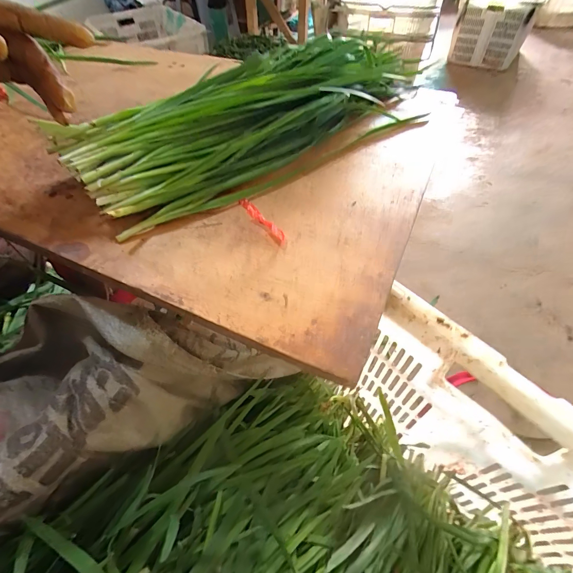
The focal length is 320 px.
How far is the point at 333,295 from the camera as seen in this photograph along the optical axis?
0.242m

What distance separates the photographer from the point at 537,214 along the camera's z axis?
49.70 inches

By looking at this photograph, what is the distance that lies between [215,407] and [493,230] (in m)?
1.263

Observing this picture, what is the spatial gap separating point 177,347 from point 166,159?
16.6 cm

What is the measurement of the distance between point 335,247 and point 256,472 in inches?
9.44

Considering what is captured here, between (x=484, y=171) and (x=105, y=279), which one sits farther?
(x=484, y=171)

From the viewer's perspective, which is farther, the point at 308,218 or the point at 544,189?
the point at 544,189

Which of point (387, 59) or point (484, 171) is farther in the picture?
point (484, 171)

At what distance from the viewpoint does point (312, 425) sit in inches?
15.21

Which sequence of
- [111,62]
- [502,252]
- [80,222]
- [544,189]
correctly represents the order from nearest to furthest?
[80,222], [111,62], [502,252], [544,189]

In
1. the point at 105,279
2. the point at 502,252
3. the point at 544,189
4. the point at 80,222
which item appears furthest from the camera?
the point at 544,189

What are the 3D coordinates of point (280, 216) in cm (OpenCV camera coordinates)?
(-0.6, -6.5, 29.6)

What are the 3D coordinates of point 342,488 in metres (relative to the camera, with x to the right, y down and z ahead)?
(0.063, 0.226, 0.357)

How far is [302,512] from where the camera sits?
32.4 centimetres

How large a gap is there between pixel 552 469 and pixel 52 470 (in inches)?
15.36

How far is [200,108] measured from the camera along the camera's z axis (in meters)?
0.313

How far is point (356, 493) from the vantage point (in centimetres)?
35.8

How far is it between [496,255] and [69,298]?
1.169 meters

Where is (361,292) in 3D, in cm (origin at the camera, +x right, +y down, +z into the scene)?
(5.8, 0.5, 24.4)

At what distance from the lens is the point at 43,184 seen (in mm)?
328

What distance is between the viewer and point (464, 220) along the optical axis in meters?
1.223

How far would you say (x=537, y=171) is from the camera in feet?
4.706

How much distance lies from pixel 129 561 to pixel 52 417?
13.8cm
